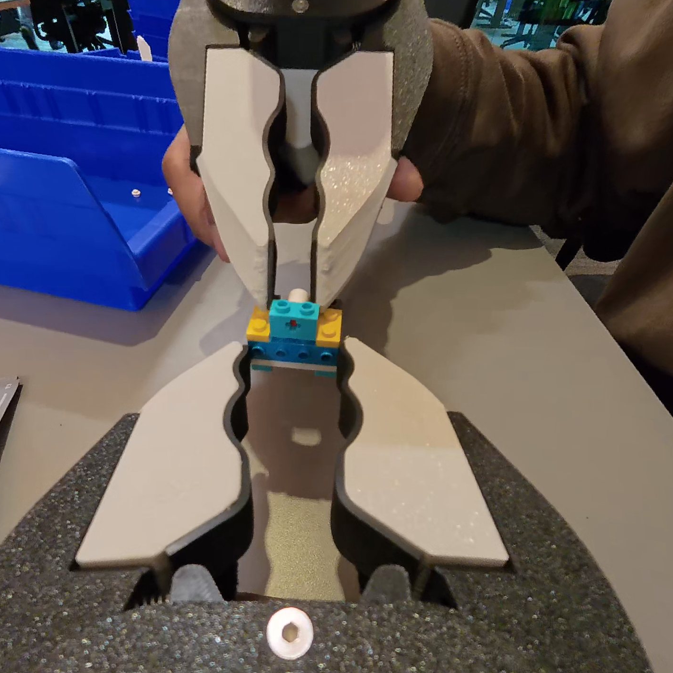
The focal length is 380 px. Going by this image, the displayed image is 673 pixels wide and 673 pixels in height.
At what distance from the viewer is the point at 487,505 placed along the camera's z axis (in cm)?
7.2

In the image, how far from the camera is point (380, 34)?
148 millimetres

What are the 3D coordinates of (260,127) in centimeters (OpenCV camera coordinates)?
(-2.8, -7.0, 13.5)

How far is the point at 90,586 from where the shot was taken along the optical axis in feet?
0.167

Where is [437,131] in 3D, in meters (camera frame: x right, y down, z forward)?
(0.064, -0.136, 0.283)

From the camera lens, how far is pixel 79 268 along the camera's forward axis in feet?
0.747

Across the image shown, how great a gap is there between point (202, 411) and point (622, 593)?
0.187 m

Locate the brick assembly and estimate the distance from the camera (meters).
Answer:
(294,336), 0.127 meters

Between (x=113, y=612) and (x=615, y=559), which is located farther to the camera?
(x=615, y=559)

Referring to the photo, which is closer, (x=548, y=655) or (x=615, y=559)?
(x=548, y=655)

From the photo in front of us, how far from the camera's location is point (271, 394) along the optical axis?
0.706 ft

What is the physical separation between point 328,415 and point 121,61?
0.352 metres

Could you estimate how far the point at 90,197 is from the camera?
186mm

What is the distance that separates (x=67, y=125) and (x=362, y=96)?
0.374 metres

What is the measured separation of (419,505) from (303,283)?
238mm

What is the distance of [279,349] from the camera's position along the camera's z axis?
130mm

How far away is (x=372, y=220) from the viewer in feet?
0.448
